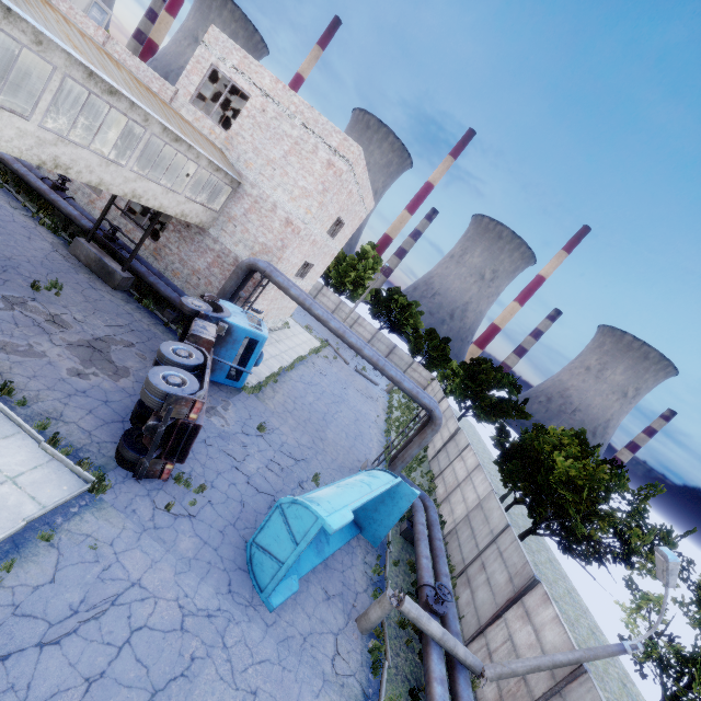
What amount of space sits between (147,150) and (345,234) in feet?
43.0

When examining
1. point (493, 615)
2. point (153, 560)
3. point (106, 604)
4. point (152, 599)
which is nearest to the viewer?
point (106, 604)

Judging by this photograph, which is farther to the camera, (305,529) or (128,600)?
(305,529)

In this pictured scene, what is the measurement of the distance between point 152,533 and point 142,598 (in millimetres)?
1468

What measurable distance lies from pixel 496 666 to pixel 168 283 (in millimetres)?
20002

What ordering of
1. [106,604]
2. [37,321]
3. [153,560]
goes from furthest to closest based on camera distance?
[37,321] > [153,560] > [106,604]

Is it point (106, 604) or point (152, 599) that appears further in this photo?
point (152, 599)

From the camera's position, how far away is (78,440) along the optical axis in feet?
29.8

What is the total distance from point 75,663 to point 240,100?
2624 cm

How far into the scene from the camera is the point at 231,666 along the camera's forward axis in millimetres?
7293

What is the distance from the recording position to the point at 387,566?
1313 cm

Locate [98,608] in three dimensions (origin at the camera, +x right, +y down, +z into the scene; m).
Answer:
(-4.72, 4.83, 6.56)

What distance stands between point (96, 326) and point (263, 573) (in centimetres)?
1078

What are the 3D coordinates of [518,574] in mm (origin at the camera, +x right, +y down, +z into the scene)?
(6109, 8138, 12734)

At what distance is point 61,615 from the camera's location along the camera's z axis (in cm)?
620

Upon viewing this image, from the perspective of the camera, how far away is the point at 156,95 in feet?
42.0

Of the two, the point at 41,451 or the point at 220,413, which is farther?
the point at 220,413

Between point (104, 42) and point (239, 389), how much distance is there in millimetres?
19062

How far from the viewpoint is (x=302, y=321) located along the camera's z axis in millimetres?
37188

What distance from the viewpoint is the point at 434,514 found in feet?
55.3

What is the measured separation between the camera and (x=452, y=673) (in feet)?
32.0

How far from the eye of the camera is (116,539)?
7785 millimetres

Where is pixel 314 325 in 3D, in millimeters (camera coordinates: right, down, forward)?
(-4005, -2773, 39438)
